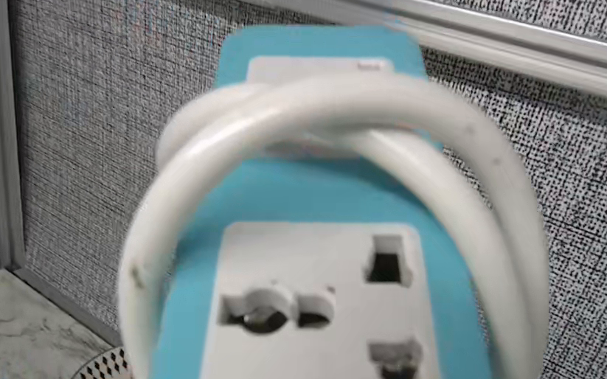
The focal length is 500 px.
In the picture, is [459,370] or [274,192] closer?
[459,370]

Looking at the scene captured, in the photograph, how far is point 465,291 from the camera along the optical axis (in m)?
0.075

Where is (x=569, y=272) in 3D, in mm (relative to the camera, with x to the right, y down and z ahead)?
(223, 66, 401)

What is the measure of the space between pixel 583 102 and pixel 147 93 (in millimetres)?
494

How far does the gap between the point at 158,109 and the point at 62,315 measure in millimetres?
359

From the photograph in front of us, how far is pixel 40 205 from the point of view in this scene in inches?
32.68

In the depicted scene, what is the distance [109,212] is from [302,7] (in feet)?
1.436

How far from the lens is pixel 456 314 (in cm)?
7.2

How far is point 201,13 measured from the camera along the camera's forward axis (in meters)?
0.577

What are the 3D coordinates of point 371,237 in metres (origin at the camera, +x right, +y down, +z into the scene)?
(0.012, 0.008, 0.083)

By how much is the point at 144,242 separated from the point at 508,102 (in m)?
0.390

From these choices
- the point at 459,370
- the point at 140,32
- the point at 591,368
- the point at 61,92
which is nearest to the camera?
the point at 459,370

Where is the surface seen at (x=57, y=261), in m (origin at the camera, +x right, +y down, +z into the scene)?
(-0.403, 0.115, 0.821)

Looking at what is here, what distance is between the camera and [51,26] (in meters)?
0.733

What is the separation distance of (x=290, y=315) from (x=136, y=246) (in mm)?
26

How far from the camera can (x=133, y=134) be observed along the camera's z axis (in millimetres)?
683

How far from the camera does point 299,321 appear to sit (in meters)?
0.075

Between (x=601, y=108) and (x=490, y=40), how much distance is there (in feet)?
0.313

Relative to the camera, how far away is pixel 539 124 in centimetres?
39.8

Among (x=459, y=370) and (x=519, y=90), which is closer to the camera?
(x=459, y=370)

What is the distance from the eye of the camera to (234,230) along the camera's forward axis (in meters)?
0.084

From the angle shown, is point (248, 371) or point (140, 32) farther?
point (140, 32)

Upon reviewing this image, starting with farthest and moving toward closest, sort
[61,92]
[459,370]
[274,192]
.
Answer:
[61,92]
[274,192]
[459,370]
